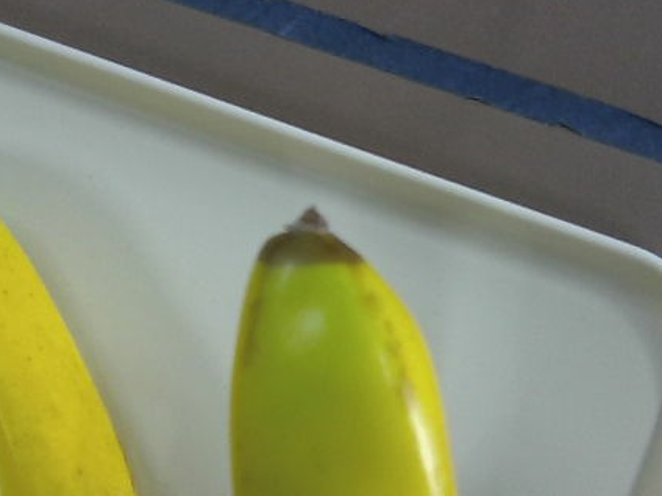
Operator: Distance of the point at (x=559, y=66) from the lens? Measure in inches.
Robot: 7.4 inches
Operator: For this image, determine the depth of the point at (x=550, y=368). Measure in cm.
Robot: 18.5 centimetres
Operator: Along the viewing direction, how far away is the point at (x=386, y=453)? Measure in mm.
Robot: 132 millimetres
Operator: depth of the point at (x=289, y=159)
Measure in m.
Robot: 0.189 metres
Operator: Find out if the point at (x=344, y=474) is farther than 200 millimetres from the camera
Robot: No
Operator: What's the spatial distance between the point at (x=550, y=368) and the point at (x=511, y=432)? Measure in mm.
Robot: 19 millimetres
